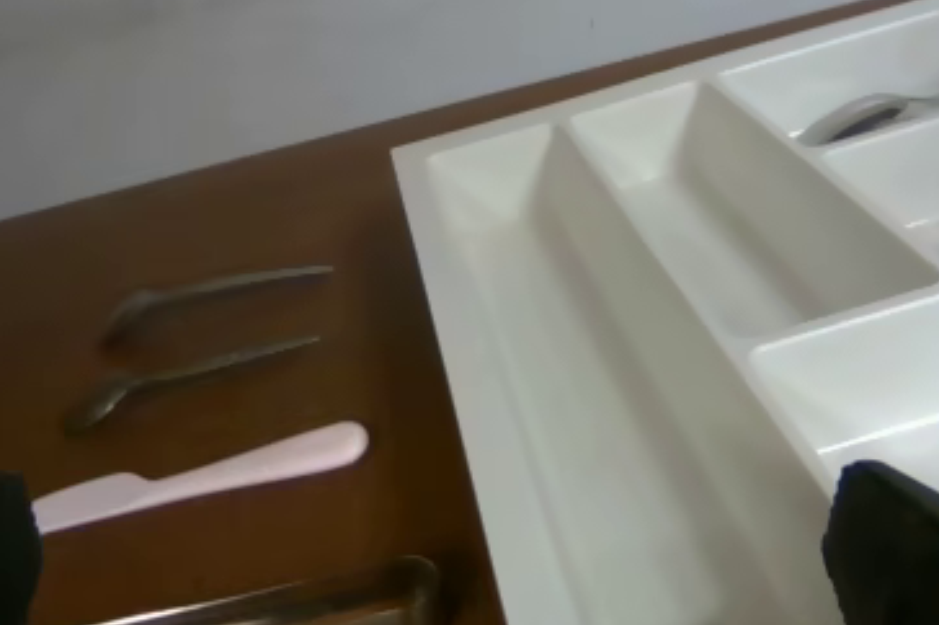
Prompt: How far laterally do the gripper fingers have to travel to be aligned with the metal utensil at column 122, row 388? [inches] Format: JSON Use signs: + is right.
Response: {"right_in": -6.1}

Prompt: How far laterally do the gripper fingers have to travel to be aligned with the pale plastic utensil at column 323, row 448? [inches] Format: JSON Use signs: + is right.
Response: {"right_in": -1.8}

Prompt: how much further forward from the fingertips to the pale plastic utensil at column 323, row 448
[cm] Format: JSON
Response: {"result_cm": 19.5}

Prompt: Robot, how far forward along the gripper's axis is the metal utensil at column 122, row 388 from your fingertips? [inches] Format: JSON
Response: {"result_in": 10.2}

